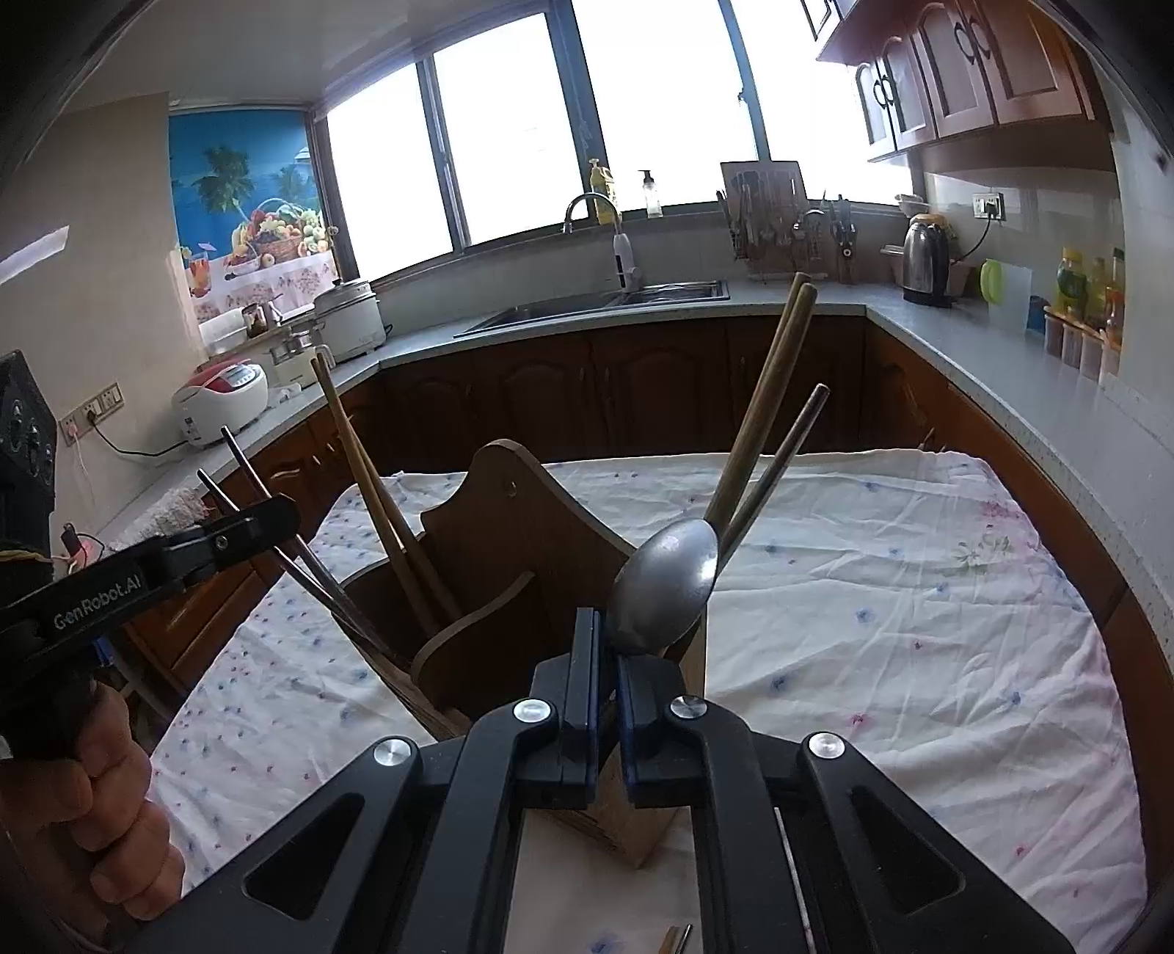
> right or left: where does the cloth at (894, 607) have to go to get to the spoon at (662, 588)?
left
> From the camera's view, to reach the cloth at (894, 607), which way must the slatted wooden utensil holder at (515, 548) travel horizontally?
right
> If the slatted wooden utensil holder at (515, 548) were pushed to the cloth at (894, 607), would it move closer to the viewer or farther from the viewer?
farther
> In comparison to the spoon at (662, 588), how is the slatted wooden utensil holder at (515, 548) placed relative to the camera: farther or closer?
farther
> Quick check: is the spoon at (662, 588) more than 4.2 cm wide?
No
